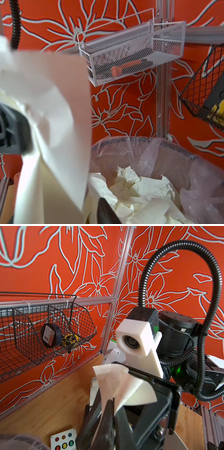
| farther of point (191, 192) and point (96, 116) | point (96, 116) |
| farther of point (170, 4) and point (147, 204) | point (170, 4) |
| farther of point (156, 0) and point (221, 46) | point (156, 0) |
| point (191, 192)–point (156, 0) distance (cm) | 53 |
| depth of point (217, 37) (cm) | 45 |
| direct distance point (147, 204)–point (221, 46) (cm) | 39 |
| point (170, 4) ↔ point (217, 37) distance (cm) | 20 |
